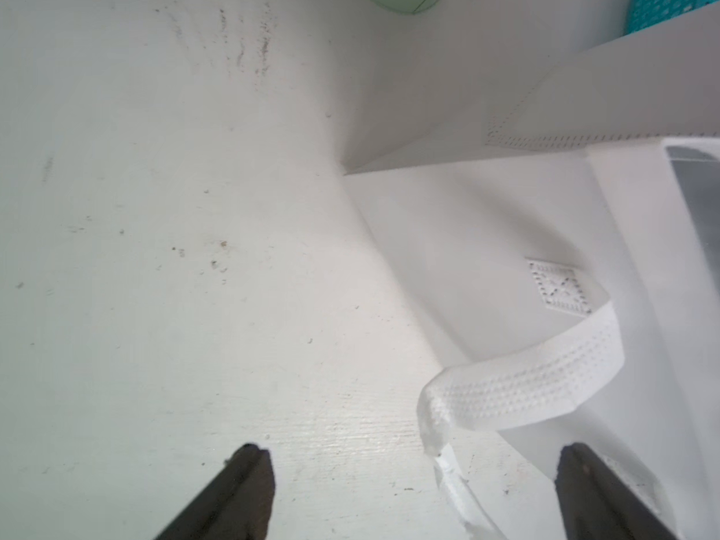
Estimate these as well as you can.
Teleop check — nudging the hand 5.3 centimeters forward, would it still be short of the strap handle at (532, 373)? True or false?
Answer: False.
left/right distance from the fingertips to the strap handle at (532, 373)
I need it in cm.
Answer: 3.5 centimeters to the right.
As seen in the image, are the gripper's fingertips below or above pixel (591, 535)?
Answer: Above.
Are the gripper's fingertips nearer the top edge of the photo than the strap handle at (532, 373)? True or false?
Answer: False.
